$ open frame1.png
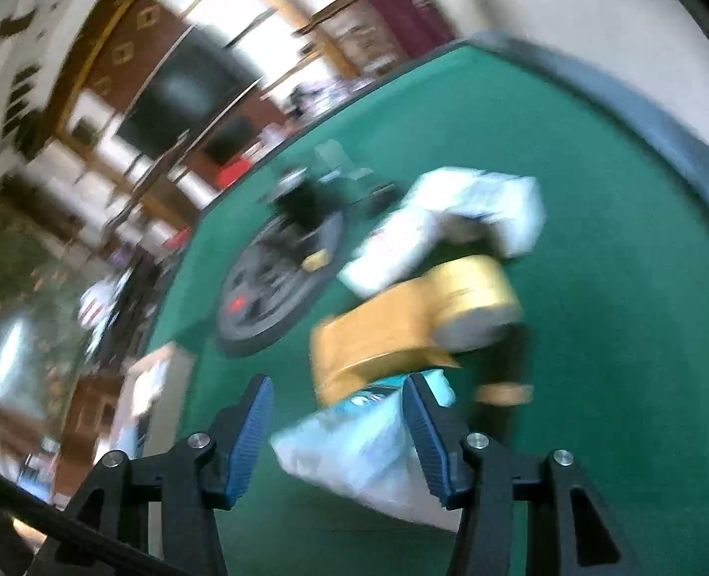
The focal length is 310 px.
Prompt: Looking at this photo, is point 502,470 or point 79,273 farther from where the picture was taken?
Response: Point 79,273.

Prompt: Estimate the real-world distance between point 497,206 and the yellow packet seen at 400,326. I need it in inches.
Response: 3.2 inches.

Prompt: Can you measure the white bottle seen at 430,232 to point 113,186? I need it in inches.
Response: 123.7 inches.

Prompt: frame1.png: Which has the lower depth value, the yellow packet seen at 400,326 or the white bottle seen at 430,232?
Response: The yellow packet.

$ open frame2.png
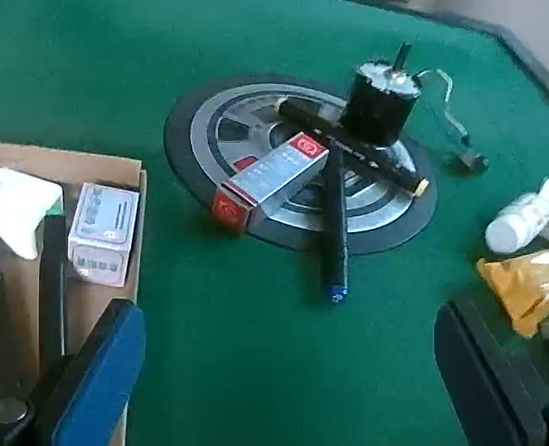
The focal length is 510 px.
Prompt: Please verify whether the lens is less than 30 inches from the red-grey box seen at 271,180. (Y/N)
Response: Y.

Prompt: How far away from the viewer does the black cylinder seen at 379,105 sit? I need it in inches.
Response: 16.7 inches.

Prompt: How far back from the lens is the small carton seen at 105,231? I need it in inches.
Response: 10.4 inches.

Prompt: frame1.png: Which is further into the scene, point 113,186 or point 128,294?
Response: Point 113,186.

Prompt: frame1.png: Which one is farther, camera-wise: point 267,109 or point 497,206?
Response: Point 267,109.

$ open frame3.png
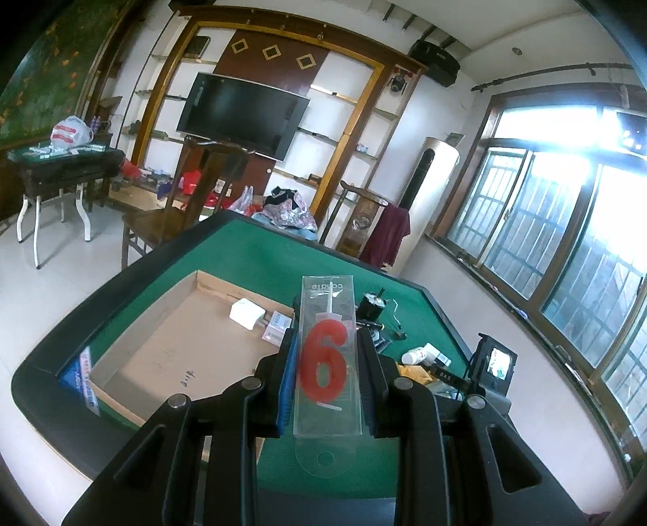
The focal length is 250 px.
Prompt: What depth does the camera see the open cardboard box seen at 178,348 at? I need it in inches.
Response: 11.3 inches.

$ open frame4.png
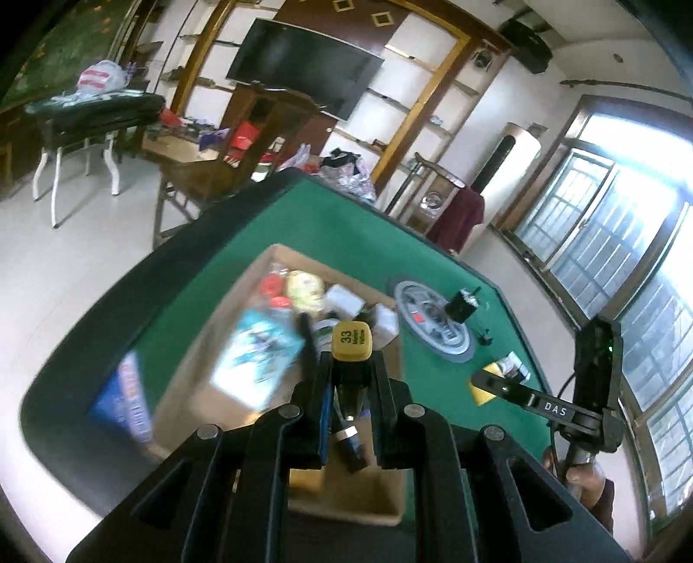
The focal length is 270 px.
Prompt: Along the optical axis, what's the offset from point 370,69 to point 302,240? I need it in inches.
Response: -41.6 inches.

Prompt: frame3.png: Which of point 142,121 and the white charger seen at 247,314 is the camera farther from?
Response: Point 142,121.

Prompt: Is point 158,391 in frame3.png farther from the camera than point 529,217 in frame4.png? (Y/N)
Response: N.

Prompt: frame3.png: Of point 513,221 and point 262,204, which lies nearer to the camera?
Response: Point 513,221.

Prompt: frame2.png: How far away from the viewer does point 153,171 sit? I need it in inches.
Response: 14.1 inches.

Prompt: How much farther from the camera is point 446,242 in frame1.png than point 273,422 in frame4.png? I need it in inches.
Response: 4.9 inches.

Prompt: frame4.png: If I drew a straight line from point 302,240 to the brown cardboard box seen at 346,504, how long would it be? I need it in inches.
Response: 15.9 inches.

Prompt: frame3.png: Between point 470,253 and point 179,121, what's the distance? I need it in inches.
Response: 116.5 inches.

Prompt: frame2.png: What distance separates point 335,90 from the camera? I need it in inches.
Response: 19.6 inches.

